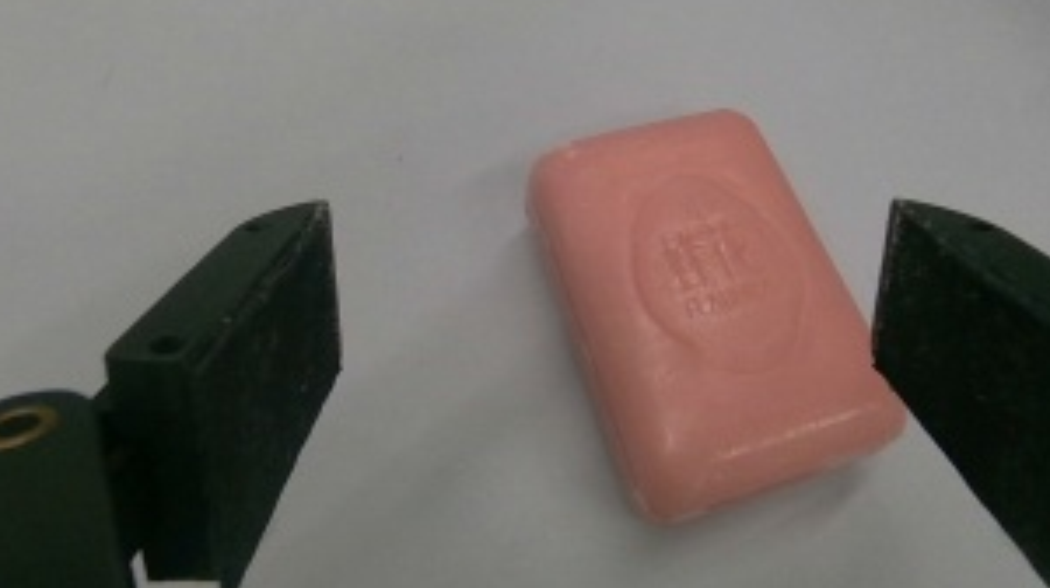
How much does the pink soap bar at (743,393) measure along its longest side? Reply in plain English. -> In the real world, the longest dimension of the pink soap bar at (743,393) is about 7.3 centimeters.
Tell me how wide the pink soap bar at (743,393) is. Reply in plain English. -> The breadth of the pink soap bar at (743,393) is about 5.0 centimeters.
